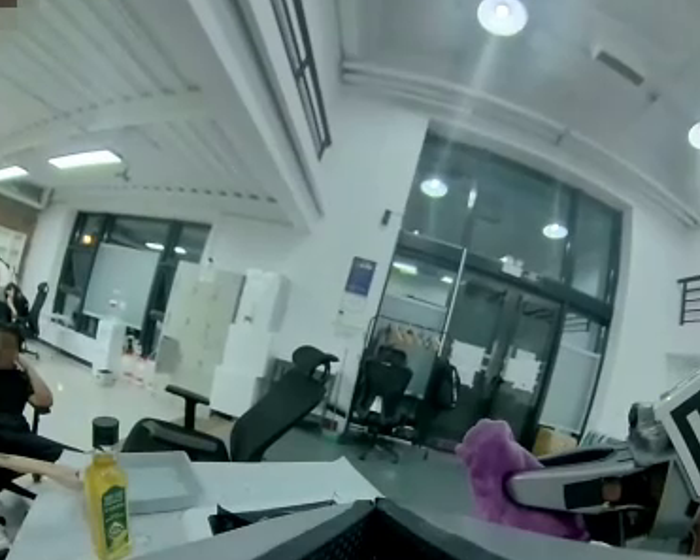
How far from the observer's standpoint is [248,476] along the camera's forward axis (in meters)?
0.520

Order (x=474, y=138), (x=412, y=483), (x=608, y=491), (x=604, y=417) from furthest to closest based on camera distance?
(x=474, y=138) > (x=604, y=417) > (x=412, y=483) > (x=608, y=491)

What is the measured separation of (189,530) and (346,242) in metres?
3.496

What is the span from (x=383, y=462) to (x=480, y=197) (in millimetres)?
3791

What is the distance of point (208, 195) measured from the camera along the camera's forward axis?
3.878m

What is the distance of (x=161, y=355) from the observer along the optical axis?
2.868 meters

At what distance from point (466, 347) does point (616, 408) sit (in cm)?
244.1

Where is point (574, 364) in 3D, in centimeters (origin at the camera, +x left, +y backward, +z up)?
(-329.9, -337.2, -106.2)

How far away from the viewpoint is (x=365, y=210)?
375.5cm

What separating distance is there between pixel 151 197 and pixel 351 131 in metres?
3.078

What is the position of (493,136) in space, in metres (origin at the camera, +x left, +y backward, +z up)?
(-2.003, -3.896, 2.178)

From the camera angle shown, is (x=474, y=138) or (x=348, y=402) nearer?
(x=348, y=402)

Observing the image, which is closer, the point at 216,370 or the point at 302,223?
the point at 216,370

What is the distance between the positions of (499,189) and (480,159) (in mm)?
558

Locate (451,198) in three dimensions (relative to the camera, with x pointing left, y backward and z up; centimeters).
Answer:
(-141.5, -402.6, 119.5)

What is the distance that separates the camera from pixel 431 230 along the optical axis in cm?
388.8

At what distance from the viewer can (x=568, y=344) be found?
345.9cm

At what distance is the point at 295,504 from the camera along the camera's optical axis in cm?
34.9

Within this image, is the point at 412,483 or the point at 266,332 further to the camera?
the point at 266,332

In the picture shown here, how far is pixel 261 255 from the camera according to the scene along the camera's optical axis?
3.658 metres

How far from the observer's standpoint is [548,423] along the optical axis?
315.9 centimetres

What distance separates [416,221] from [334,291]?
148.9cm

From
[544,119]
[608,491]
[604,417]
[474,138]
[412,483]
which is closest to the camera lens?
[608,491]
